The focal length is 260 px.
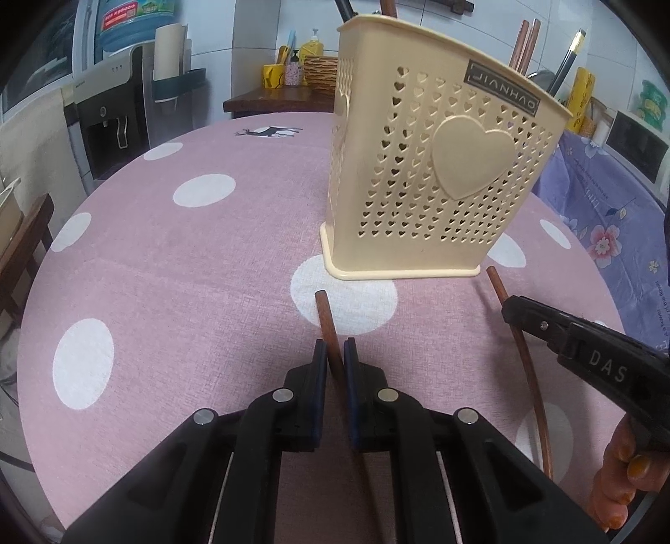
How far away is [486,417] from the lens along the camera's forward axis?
118mm

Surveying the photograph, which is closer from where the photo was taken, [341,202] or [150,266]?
[341,202]

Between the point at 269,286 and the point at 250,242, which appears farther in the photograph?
the point at 250,242

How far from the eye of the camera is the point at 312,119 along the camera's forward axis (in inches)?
17.26

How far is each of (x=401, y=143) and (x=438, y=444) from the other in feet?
0.401

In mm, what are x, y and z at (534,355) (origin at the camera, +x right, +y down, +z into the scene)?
(153, 58, 148)

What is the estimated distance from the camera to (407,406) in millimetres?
71

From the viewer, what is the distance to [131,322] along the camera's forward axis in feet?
0.420

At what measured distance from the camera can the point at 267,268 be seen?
0.567ft

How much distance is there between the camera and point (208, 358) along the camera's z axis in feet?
0.411

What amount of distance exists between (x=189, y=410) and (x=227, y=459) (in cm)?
6.1

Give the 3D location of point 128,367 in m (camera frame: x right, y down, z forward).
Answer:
(-0.124, 0.052, 0.109)

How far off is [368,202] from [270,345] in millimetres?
95

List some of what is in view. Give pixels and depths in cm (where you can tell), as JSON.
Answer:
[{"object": "water dispenser", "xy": [109, 117]}, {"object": "brown chopstick", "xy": [325, 314], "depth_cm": 14.7}, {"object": "wooden shelf", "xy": [268, 101], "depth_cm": 58.9}, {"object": "pink dotted tablecloth", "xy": [168, 272], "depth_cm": 15.9}, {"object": "cream plastic utensil holder", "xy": [436, 176], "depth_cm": 11.9}]

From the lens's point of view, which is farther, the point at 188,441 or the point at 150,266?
the point at 150,266

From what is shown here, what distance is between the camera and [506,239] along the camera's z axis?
0.244 m

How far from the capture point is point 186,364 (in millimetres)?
120

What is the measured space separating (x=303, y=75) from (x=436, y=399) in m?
1.079
